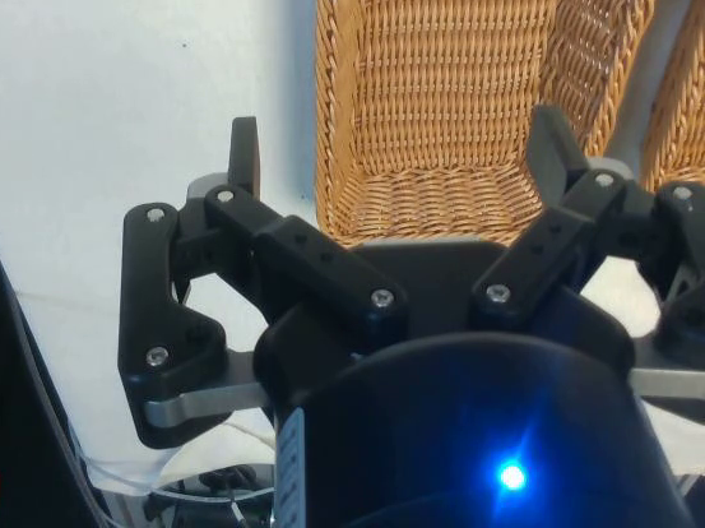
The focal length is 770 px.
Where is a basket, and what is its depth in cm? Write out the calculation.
Pixel: (459, 21)
Edge pixels: (316, 80), (625, 80)
Size in pixels = 625 - 316 = 309 px
Physical size: about 19.7 cm
Depth = focal length * physical size / size in pixels = 770 * 19.7 / 309 = 49.1 cm
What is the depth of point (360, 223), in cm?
59.3
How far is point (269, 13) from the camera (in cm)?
51.9
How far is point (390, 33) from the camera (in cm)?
52.2
